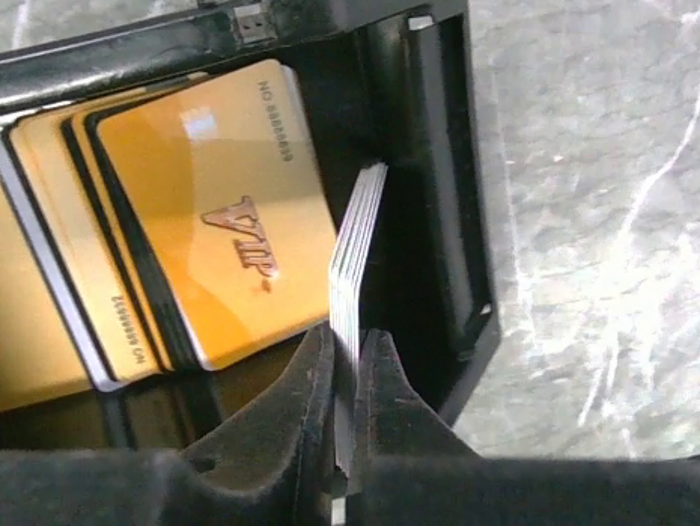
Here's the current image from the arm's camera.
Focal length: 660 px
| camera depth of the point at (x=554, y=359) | 24.9 cm. |
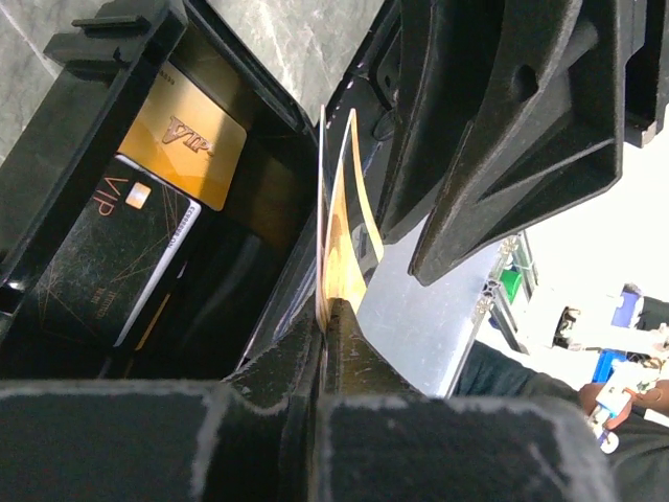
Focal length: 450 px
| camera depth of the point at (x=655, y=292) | 207.5 cm. |
